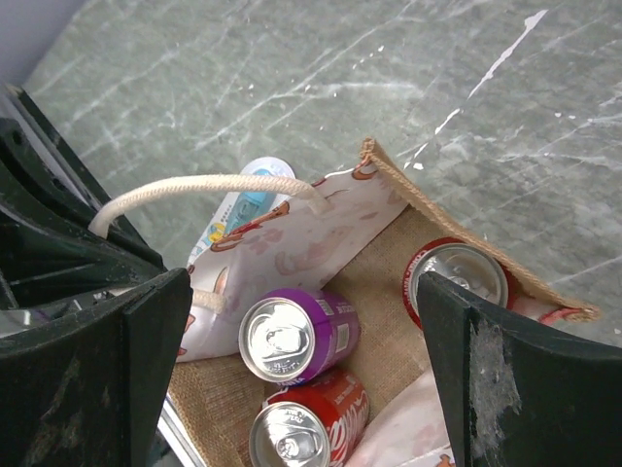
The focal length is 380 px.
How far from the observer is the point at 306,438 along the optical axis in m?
0.232

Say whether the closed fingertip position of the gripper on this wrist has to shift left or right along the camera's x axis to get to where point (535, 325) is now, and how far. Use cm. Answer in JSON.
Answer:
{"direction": "right", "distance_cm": 5.4}

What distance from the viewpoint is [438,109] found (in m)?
0.352

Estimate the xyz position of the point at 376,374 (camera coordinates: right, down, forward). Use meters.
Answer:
(0.051, 0.126, 0.335)

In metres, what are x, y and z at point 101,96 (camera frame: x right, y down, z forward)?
(-0.280, -0.173, 0.490)

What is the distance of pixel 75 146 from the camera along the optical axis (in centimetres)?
49.2

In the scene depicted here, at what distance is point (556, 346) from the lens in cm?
7.0

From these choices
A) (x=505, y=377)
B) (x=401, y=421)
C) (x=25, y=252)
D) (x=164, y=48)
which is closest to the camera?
(x=505, y=377)

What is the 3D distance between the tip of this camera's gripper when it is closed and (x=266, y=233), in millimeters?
111

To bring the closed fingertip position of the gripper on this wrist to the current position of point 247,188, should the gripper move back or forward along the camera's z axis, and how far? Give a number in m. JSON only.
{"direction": "forward", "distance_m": 0.054}

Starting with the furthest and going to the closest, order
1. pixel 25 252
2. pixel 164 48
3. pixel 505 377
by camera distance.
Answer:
pixel 164 48 > pixel 25 252 > pixel 505 377

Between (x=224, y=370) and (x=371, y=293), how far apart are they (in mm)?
143

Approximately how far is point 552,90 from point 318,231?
238 mm

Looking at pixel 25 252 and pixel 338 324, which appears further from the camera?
pixel 338 324

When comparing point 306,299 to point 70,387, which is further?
point 306,299

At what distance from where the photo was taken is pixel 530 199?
0.318 metres

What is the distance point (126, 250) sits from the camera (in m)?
0.248

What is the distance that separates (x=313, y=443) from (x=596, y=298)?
24.0 cm

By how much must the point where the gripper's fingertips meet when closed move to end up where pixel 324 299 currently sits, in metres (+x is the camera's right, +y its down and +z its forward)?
(0.007, 0.033, 0.129)

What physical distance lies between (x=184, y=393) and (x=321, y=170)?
23.3 cm

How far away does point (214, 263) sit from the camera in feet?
0.837

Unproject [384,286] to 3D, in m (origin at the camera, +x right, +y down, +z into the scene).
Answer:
(0.059, 0.050, 0.344)

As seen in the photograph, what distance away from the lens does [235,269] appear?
268 mm

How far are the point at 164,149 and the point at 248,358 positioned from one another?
11.61 inches

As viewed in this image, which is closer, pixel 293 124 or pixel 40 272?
pixel 40 272

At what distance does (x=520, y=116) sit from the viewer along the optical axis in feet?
1.081

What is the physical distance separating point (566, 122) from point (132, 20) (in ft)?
1.691
